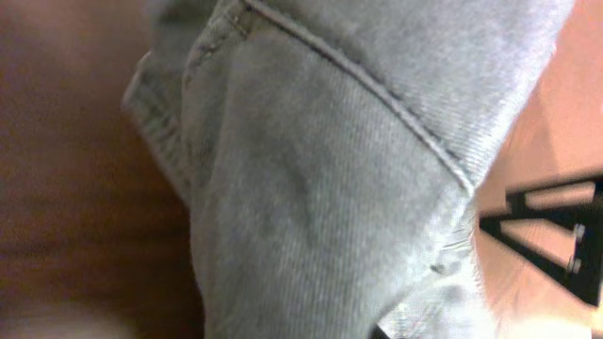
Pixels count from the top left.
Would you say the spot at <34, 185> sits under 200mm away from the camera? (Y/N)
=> Y
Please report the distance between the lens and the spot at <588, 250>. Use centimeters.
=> 19.1
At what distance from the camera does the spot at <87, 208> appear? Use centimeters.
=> 11.5
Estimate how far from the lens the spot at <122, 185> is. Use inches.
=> 4.9
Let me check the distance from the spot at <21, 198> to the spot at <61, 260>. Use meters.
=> 0.025
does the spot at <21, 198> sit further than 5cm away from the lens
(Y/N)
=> Y
